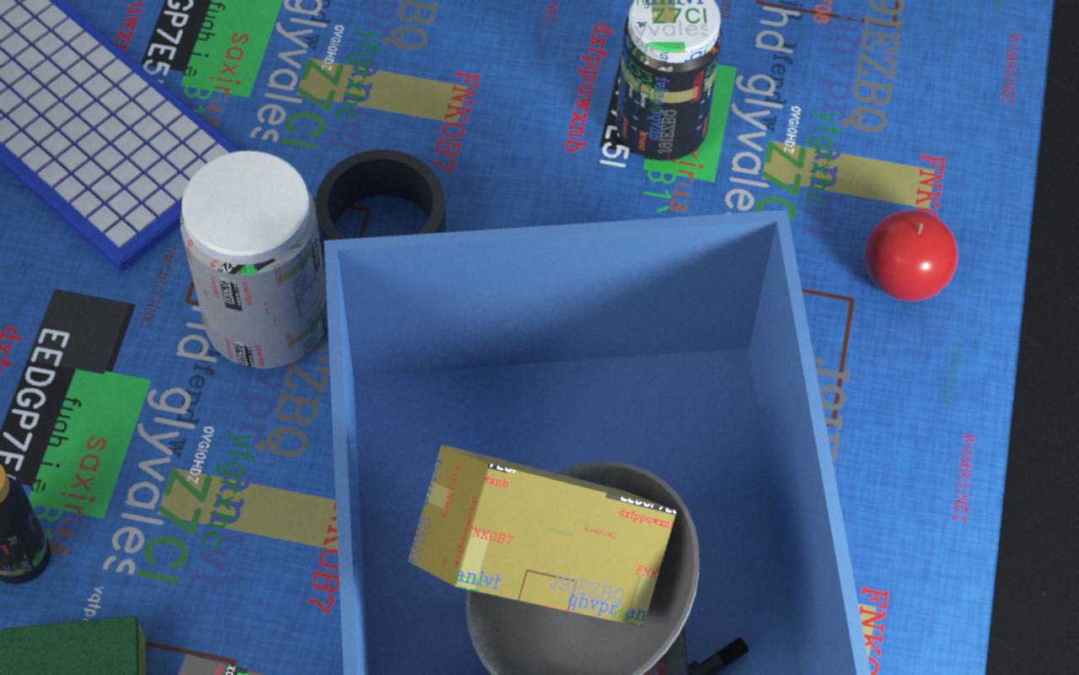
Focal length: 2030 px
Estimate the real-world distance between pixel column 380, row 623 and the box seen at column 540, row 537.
Somewhere around 0.2 meters.
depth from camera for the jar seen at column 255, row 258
I'd estimate 1.3 meters.
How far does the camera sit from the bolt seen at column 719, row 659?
1.3 meters or so.
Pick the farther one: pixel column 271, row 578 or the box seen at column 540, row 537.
Pixel column 271, row 578 sits farther back.
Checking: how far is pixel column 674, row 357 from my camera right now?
Looks like 1.5 meters.
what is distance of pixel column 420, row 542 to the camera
It's 1.2 meters away.
